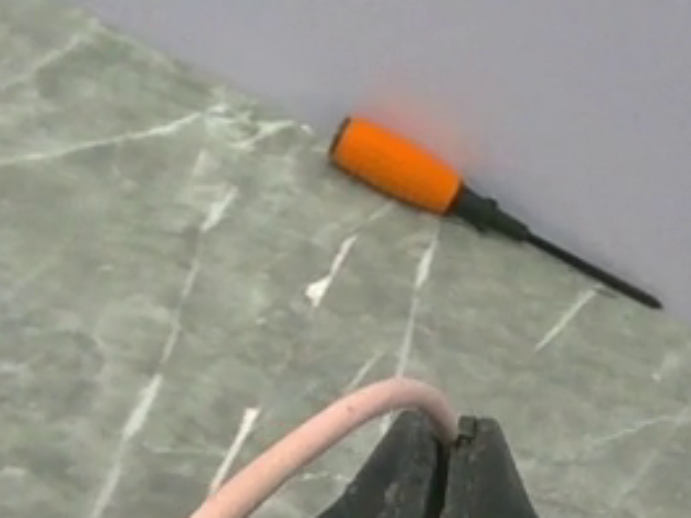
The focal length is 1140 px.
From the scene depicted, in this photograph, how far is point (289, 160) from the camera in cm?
56.6

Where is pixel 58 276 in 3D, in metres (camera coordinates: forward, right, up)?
(0.489, -0.117, -0.007)

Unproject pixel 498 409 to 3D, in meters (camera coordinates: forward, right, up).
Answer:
(0.511, 0.070, -0.068)

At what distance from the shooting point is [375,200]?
566mm

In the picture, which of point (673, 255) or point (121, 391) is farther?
point (673, 255)

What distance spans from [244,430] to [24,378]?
0.087 m

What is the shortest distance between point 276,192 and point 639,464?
0.214 metres

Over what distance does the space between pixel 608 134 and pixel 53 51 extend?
0.266m

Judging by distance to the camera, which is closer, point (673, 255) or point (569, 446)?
point (569, 446)

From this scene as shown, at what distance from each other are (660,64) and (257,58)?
198mm

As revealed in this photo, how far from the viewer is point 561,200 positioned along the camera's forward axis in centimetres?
55.7

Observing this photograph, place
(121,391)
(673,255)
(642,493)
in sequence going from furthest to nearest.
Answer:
(673,255), (642,493), (121,391)

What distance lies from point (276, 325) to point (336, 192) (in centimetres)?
8.9

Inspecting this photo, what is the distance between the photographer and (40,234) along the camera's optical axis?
0.501 m

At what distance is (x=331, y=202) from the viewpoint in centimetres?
55.6

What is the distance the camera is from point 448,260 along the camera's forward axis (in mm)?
555

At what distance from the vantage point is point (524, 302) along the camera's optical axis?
1.817ft

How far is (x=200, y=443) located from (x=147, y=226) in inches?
4.30

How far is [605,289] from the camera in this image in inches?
22.62

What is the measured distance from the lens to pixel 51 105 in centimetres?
54.4

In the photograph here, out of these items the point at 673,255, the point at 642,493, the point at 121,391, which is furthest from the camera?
the point at 673,255

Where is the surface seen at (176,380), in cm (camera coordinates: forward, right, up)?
(47.6, -6.7, -5.0)
